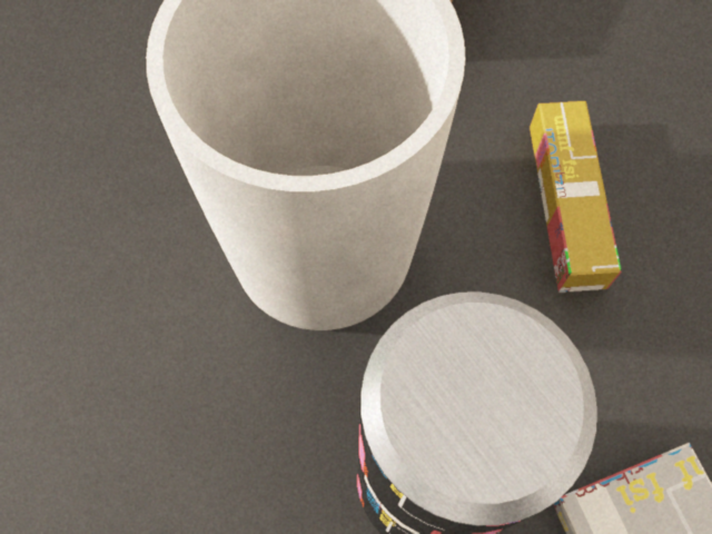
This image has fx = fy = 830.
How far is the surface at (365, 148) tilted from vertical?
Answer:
3 deg
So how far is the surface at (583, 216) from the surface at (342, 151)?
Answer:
9.9 centimeters
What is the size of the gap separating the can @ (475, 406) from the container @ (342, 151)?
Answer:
3.5 centimeters
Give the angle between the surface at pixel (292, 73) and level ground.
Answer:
88 deg
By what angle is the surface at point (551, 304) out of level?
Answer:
0 deg
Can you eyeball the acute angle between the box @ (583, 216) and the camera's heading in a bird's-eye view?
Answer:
5 deg
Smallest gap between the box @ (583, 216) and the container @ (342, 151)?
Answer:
5.6 centimeters
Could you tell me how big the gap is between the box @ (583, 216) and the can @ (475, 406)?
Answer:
6.5 centimeters
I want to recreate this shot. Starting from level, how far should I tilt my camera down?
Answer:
68 deg
